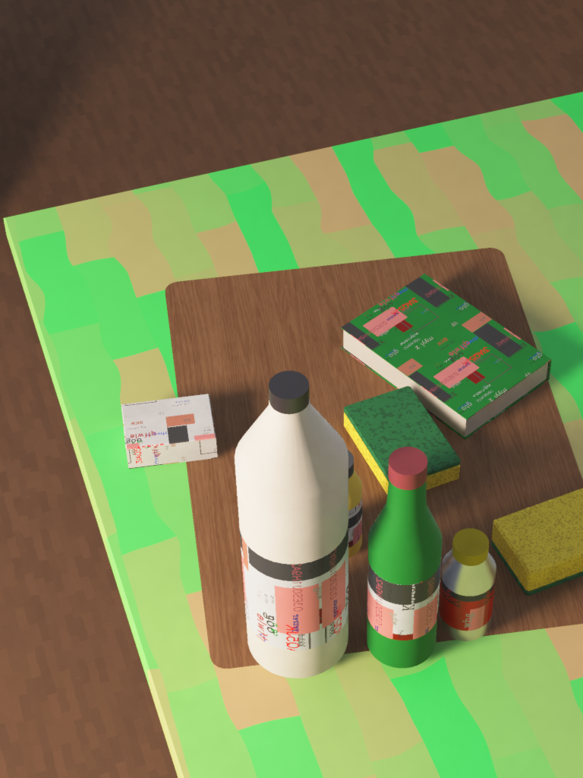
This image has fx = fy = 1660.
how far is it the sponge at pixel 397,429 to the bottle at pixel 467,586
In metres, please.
0.24 m.

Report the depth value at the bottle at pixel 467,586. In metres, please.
1.39 m.

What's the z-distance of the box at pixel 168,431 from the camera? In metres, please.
1.58 m.

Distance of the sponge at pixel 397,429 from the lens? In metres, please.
1.58 m.

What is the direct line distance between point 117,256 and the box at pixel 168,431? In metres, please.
0.30 m.

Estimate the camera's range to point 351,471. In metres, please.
1.44 m.

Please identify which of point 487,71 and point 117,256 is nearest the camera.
Point 117,256.

